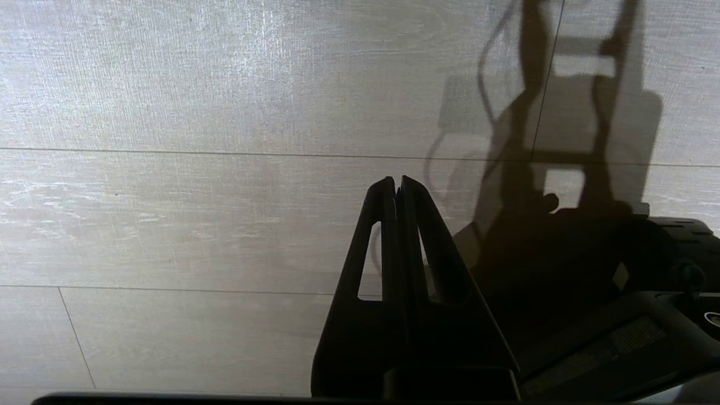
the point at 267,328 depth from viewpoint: 55 centimeters
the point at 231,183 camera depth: 46 centimeters
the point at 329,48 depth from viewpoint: 39 centimeters
